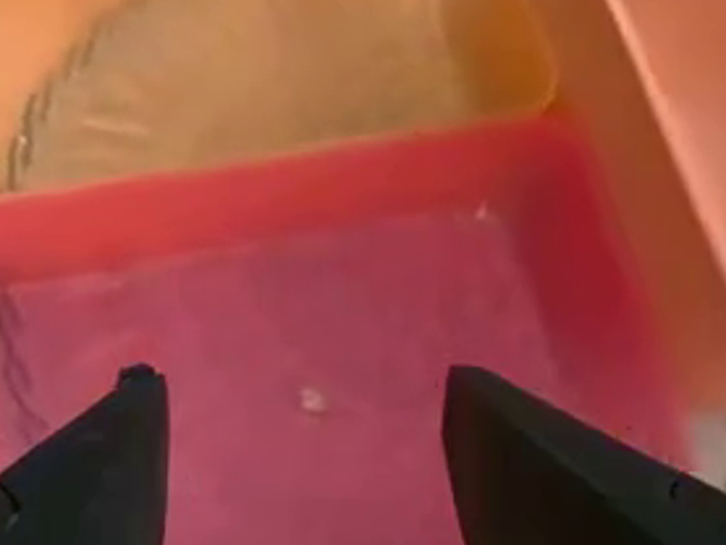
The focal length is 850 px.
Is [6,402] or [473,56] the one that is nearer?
[6,402]

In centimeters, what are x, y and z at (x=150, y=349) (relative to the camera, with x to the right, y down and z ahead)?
(-8.9, 3.2, 35.0)

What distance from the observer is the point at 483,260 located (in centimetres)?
38.9

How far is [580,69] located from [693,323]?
0.102 meters

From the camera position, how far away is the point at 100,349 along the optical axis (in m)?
0.346

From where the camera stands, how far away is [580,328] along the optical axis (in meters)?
0.373

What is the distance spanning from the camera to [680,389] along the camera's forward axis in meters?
0.326

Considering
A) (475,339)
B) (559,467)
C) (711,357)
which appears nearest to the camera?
(559,467)

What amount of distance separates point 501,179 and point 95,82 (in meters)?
0.192

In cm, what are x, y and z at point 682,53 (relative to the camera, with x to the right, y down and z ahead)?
(15.8, -11.0, 45.2)

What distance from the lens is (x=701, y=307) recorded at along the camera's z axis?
0.289 metres

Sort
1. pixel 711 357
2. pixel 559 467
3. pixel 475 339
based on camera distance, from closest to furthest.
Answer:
pixel 559 467 → pixel 711 357 → pixel 475 339

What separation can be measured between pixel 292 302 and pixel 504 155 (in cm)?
10.7

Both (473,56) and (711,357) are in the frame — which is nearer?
(711,357)

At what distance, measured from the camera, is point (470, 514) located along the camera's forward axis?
0.329 ft

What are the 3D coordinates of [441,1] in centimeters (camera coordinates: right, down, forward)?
(3.8, -13.6, 43.8)

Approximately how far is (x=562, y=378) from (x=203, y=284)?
0.158 meters

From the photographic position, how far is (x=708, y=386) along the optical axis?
310 mm

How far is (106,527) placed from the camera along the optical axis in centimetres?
7.1

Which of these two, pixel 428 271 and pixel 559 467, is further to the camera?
pixel 428 271

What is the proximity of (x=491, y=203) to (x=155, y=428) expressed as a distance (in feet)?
1.040

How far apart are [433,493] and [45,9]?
11.39 inches

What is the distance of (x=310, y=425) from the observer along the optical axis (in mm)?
352
